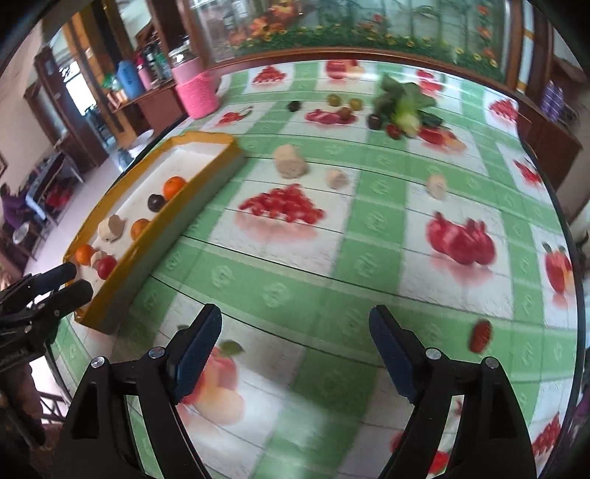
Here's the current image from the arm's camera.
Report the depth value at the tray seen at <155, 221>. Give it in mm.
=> 196 mm.
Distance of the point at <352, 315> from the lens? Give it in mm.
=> 169 mm.
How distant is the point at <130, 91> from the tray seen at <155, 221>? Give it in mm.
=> 1812 mm.
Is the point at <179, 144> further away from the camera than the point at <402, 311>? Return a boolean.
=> True
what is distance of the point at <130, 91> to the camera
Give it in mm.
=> 1075 mm.
